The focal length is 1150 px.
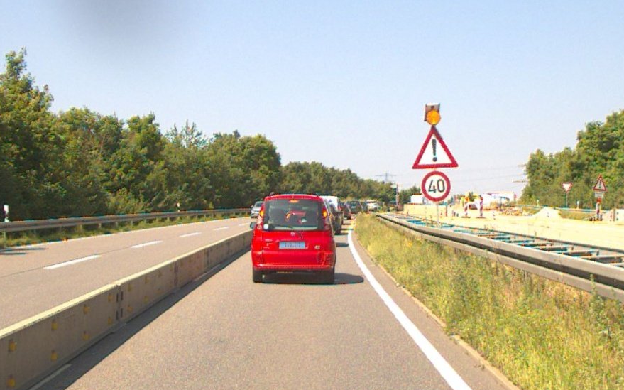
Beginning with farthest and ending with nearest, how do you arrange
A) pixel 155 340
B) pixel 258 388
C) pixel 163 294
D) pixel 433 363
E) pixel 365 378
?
pixel 163 294
pixel 155 340
pixel 433 363
pixel 365 378
pixel 258 388

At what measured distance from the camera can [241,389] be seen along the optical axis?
9551mm

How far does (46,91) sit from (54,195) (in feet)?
20.1

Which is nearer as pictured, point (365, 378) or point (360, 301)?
point (365, 378)

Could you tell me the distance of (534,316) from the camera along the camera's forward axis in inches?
485

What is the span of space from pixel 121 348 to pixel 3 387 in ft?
12.1

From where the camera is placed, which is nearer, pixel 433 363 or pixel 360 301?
pixel 433 363

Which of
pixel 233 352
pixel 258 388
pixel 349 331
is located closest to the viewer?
pixel 258 388

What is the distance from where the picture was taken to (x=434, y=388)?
9.76 meters

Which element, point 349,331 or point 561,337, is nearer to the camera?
point 561,337

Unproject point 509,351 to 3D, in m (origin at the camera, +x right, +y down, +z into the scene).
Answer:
(1.80, 1.35, 10.39)

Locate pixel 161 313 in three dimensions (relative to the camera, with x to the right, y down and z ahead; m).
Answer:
(-2.10, 1.58, 16.02)

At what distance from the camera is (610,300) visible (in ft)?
36.5

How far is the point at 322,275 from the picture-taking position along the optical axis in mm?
22168

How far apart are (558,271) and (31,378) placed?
601 centimetres

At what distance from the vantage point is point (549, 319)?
1160 centimetres

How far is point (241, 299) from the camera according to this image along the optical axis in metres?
18.5

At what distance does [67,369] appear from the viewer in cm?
1055

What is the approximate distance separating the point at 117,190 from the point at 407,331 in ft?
219

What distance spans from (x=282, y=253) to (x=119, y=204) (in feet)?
166

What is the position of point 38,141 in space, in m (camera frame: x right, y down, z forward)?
(-12.36, -2.34, 52.05)

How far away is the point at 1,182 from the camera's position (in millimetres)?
44533

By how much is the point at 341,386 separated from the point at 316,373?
30.5 inches
